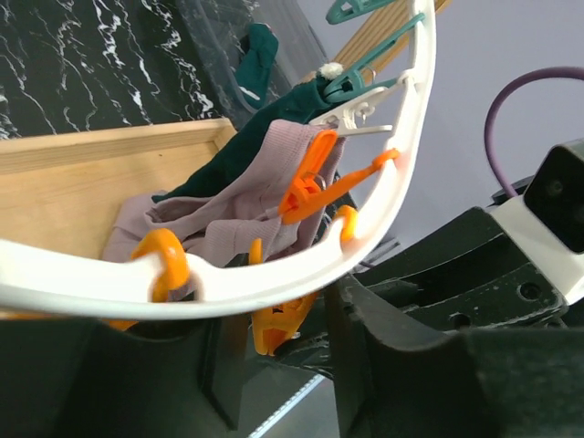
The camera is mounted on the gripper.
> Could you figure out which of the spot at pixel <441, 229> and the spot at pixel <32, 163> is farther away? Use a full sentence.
Checking the spot at pixel <441, 229> against the spot at pixel <32, 163>, the farther from the camera turns out to be the spot at pixel <32, 163>.
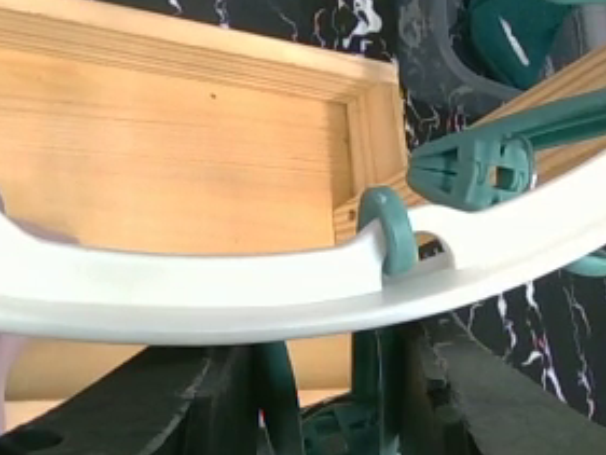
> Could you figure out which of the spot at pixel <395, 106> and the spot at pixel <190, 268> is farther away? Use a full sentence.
Checking the spot at pixel <395, 106> against the spot at pixel <190, 268>, the farther from the camera turns out to be the spot at pixel <395, 106>.
